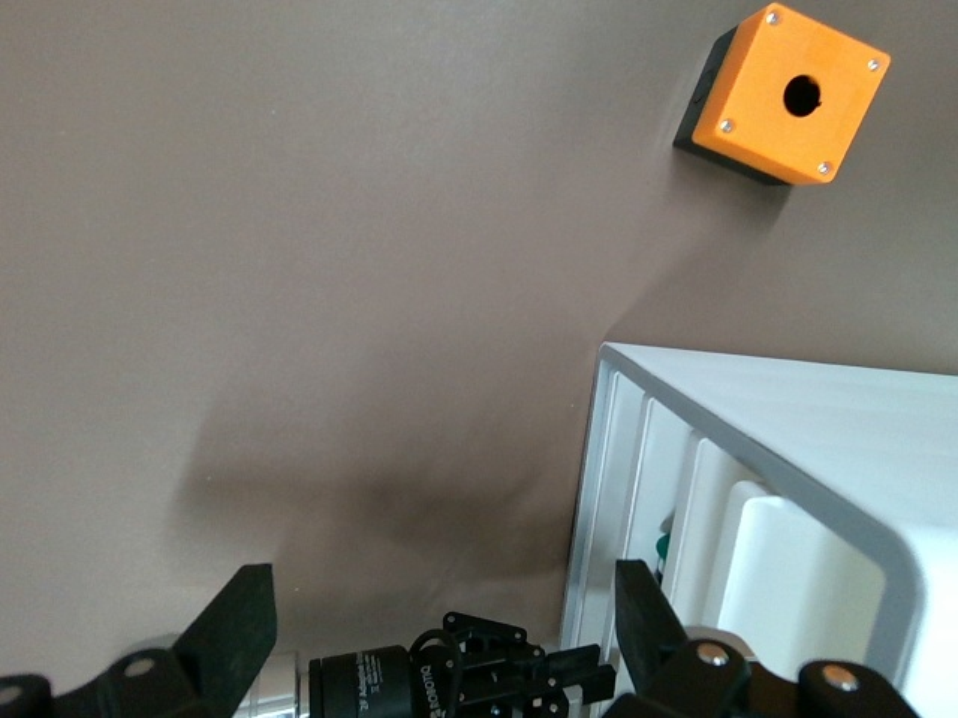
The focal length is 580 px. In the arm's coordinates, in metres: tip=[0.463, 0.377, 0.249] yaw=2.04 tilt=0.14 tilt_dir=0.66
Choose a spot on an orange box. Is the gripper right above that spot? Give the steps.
Orange box: at (786, 89)
Going straight down, the gripper lands at: (453, 357)
Gap right in the image ≈ 0.190 m
Gap up in the image ≈ 0.164 m
Image right, in the arm's axes = (cos(yaw), sin(yaw)) = (cos(2.04), sin(2.04)) = (-0.452, 0.892)
Image up, in the arm's axes = (-sin(yaw), cos(yaw)) = (-0.892, -0.452)
Move = gap right × image right + gap up × image up = 0.190 × (-0.452, 0.892) + 0.164 × (-0.892, -0.452) = (-0.232, 0.095) m
New position = tip + move = (0.463, 0.377) + (-0.232, 0.095) = (0.231, 0.472) m
Length of the move = √((-0.232)² + 0.095²) = 0.251 m
Lined up (within 0.02 m)? 0.251 ≥ 0.02, so no
